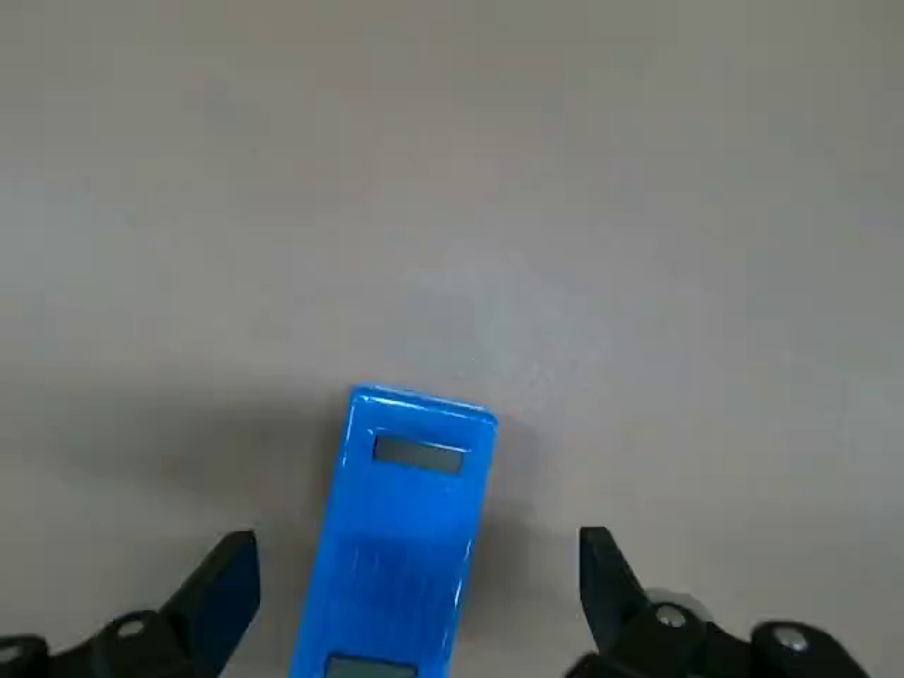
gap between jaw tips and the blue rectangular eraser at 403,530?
approx. 0.029 meters
